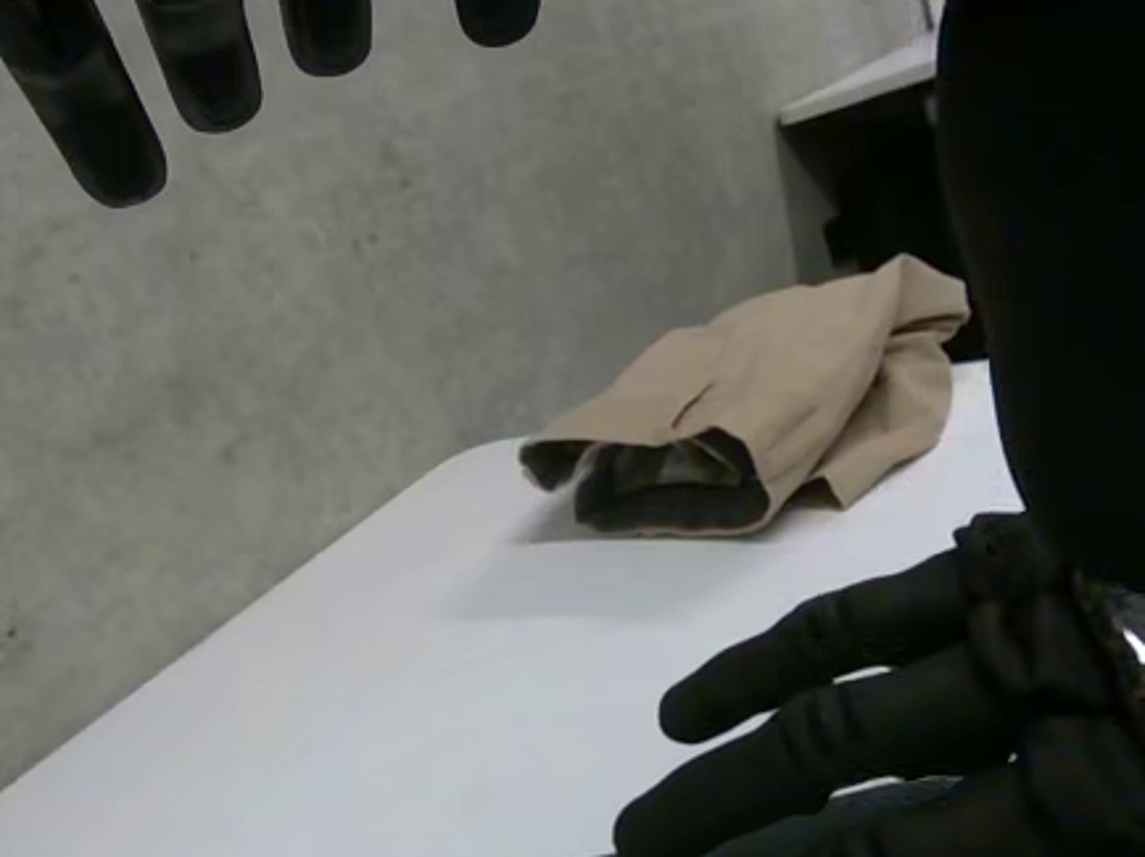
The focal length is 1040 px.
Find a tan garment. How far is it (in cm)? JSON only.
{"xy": [803, 386], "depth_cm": 55.2}
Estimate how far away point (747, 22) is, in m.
1.642
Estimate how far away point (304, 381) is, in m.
0.839
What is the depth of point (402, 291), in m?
0.941
